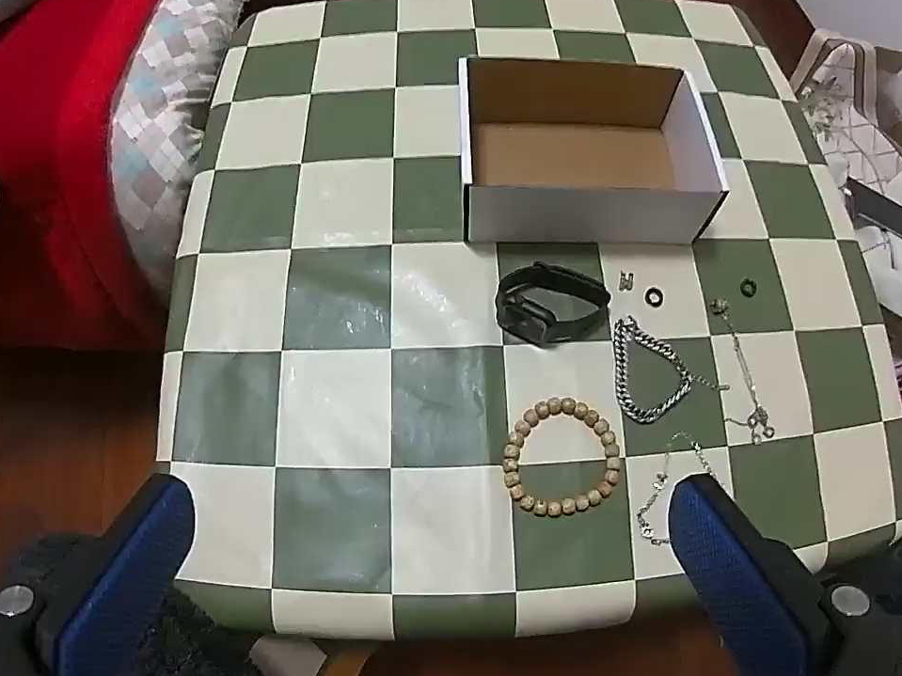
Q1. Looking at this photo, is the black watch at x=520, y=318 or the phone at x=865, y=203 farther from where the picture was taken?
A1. The phone

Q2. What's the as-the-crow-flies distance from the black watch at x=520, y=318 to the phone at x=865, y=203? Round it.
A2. Approximately 70 cm

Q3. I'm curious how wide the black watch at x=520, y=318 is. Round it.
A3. Approximately 7 cm

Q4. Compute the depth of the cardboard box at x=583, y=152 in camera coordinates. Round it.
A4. Approximately 45 cm

